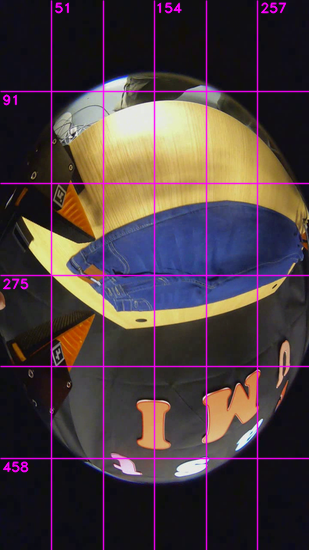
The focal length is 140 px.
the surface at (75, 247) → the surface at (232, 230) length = 0.290 metres
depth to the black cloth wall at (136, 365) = 0.520 metres
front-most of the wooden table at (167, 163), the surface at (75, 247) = the wooden table at (167, 163)
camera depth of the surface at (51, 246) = 0.185 metres
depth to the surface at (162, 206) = 0.156 metres
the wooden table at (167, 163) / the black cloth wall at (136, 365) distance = 0.670 metres
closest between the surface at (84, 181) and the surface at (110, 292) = the surface at (84, 181)
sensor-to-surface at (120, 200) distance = 0.145 metres
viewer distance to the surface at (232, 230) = 0.172 metres
